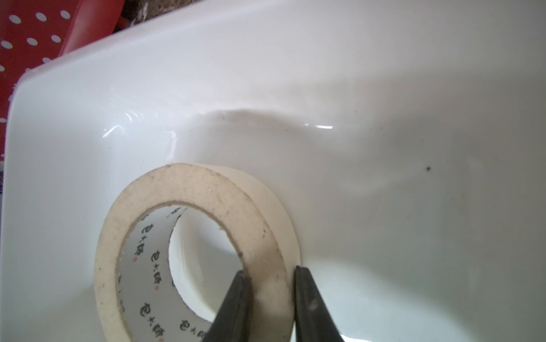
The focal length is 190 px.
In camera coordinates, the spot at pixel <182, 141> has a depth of 6.3 in.
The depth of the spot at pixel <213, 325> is 2.4 in.
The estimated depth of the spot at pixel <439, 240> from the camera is 3.5 in.
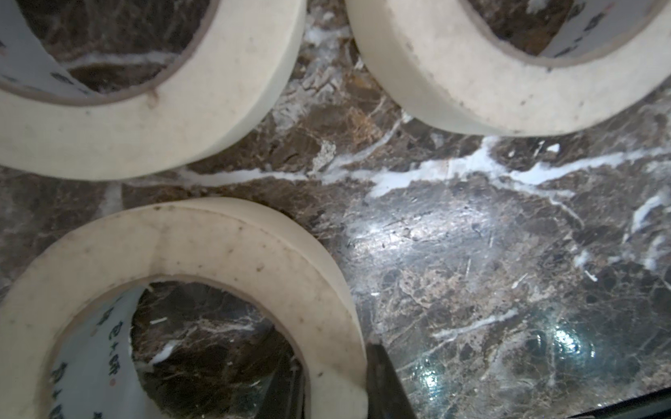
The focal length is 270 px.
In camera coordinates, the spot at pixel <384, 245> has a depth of 5.0 in.
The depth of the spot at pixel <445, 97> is 3.0 in.
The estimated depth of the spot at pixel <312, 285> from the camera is 3.0 in.
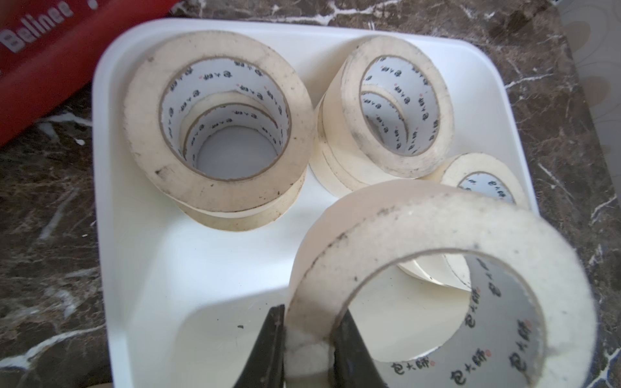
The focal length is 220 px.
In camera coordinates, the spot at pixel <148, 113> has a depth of 5.0 in.
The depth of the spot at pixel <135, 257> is 5.2 in.
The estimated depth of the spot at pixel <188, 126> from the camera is 6.5 in.
